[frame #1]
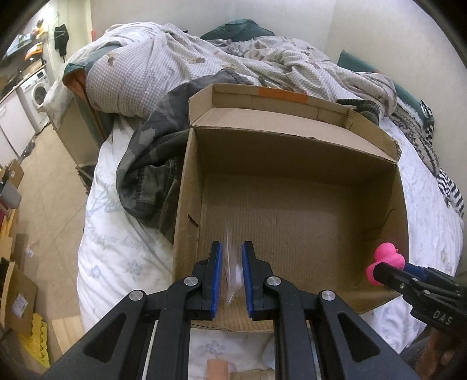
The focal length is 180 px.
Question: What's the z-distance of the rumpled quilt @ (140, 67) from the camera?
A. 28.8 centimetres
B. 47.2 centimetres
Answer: A.

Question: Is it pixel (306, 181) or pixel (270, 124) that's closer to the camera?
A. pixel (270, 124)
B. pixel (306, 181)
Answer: A.

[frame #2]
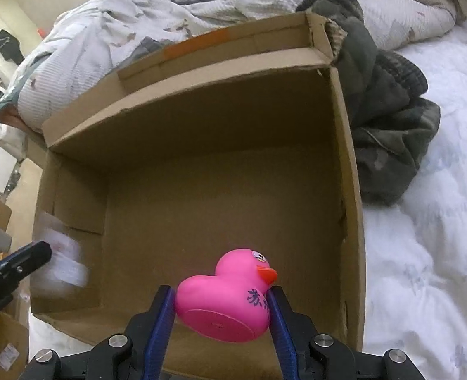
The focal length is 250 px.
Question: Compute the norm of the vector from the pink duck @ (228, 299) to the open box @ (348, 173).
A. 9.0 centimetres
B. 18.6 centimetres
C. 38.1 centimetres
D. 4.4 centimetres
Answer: A.

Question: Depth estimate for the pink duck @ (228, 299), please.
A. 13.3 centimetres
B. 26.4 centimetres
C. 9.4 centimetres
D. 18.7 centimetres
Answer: C.

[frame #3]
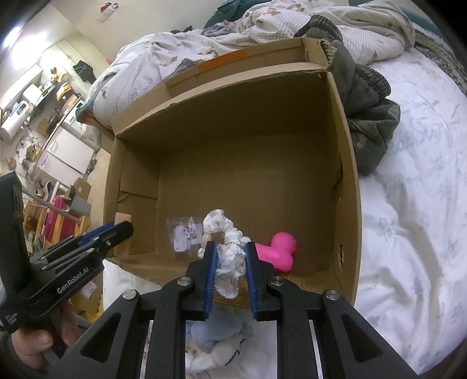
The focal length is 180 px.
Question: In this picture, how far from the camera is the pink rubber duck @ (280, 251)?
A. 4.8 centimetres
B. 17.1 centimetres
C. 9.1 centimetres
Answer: B.

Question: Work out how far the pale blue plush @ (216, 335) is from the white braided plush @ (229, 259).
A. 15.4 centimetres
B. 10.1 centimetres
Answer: B.

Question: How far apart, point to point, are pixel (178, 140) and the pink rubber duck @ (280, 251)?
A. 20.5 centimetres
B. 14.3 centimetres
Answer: A.

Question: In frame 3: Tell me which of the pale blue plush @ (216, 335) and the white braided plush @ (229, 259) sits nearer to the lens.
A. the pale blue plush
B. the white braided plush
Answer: B.

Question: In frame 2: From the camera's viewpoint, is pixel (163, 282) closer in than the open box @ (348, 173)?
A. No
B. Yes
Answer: A.

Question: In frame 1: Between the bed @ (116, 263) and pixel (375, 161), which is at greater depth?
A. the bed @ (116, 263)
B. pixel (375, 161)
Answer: A.

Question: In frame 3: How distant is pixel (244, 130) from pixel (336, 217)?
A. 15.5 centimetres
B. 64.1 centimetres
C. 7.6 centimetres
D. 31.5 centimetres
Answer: A.

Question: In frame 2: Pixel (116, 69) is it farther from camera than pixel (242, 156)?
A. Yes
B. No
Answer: A.

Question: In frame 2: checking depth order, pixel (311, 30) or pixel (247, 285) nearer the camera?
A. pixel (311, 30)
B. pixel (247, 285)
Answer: B.

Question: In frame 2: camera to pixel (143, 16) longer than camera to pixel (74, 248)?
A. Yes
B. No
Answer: A.

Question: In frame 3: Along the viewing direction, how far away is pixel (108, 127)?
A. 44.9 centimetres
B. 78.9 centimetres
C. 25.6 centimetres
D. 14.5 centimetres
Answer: A.

